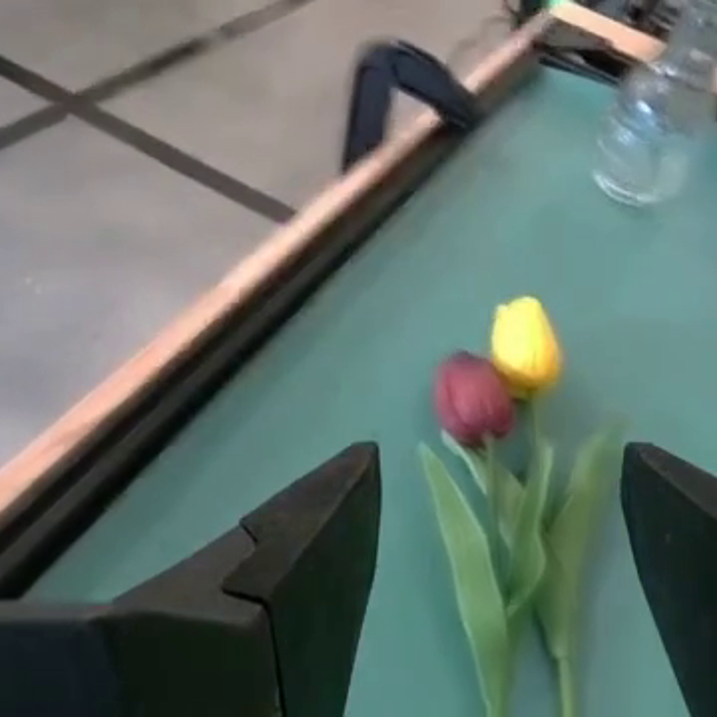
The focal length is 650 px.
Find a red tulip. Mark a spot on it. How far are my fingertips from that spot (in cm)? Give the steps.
Where the fingertips would meet: pixel (510, 476), depth ~ 11.0 cm
Red tulip: pixel (471, 391), depth ~ 28.5 cm
Ahead = object depth - fingertip depth = 28.5 - 11.0 = 17.5 cm
Right of the fingertips ~ -0.1 cm
Down from the fingertips ~ -0.7 cm
Distance = sqrt(ahead**2 + right**2 + down**2) = sqrt(17.5**2 + (-0.1)**2 + (-0.7)**2) = 17.5 cm
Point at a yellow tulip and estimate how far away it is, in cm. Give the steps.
Pixel: (522, 347)
Opposite edges: (506, 305), (542, 389)
Apparent size = sqrt((542 - 506)**2 + (389 - 305)**2) = 91 px
Real size ~ 4.5 cm
Distance from the camera = focal length * real size / apparent size = 650 * 4.5 / 91 = 32.1 cm
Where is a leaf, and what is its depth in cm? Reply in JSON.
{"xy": [594, 477], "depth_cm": 28.9}
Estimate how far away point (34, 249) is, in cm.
140.9
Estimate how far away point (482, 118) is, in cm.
46.5
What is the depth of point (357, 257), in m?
0.356
